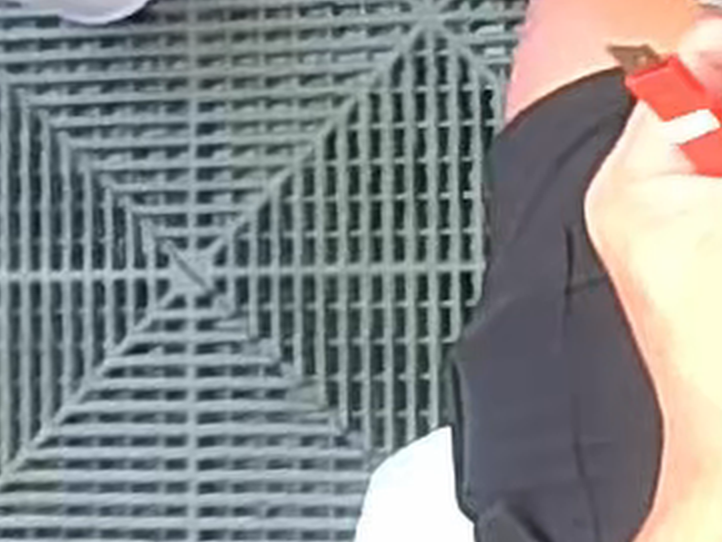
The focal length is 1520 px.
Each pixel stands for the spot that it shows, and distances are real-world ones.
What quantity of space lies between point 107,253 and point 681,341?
0.601 meters

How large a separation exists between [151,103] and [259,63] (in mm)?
66

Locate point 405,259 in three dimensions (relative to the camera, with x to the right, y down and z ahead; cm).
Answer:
(2.5, -0.7, 85.4)

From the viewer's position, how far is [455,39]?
0.839 meters

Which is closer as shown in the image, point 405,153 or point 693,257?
point 693,257

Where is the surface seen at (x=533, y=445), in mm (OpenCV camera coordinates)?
(59, 59, 521)

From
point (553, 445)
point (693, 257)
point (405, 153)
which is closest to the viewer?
point (693, 257)

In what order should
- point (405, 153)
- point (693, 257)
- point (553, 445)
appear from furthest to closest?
point (405, 153) → point (553, 445) → point (693, 257)

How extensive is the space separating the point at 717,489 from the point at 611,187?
0.080m

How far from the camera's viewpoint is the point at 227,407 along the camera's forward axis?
0.889 metres

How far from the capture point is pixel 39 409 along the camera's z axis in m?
0.923

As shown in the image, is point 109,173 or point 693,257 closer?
point 693,257

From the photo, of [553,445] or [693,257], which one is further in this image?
[553,445]

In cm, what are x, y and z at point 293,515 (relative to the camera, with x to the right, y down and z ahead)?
(-3.5, 13.5, 88.2)

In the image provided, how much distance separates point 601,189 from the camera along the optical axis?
0.377m

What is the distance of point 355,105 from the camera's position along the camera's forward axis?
0.860 m

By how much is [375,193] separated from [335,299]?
0.063 m

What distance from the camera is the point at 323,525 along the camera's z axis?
877 millimetres

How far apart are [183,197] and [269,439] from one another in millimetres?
145

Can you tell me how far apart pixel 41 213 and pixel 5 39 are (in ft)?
0.334

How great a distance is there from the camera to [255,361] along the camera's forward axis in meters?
0.884

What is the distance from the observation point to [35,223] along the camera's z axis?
91.8 centimetres

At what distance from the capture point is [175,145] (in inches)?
35.21
